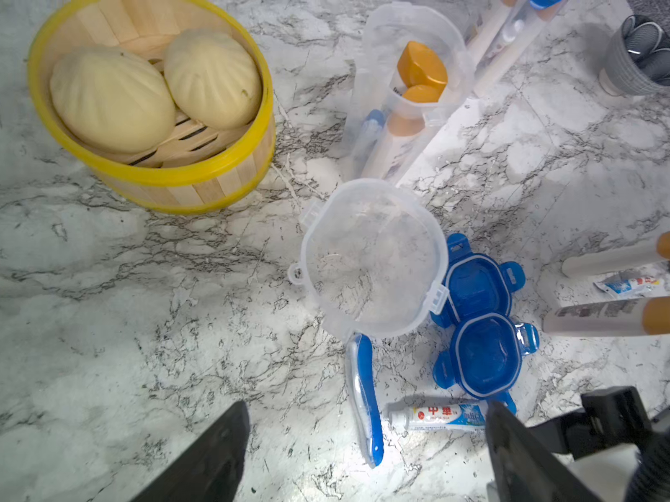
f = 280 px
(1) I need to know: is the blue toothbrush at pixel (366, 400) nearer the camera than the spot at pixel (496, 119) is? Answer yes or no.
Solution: yes
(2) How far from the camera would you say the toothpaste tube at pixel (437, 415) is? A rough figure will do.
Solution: roughly 26cm
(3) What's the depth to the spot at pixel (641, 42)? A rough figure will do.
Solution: roughly 39cm
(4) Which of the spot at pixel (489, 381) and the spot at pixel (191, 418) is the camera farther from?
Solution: the spot at pixel (489, 381)
